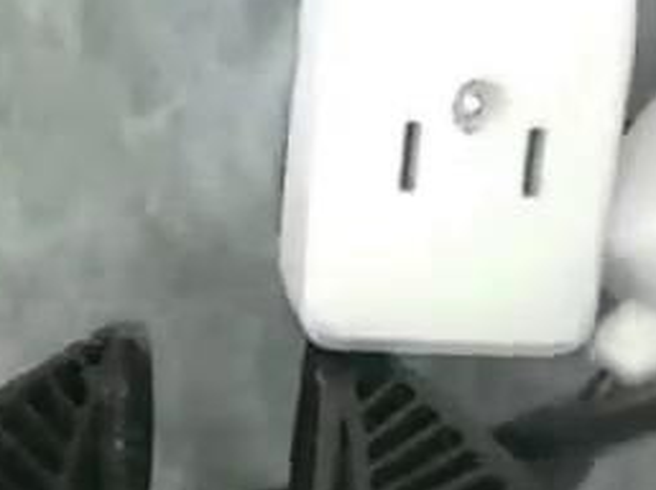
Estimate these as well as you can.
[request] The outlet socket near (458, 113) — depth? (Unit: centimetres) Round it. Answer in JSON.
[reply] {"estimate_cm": 12}
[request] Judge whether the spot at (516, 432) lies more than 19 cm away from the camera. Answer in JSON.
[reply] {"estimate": false}
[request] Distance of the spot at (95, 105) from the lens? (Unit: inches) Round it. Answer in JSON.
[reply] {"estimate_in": 5}
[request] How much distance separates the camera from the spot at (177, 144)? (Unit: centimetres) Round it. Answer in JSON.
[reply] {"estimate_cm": 13}
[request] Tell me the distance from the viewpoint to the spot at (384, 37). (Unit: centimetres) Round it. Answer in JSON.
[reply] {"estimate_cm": 11}
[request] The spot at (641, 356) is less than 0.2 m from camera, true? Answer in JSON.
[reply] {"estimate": true}
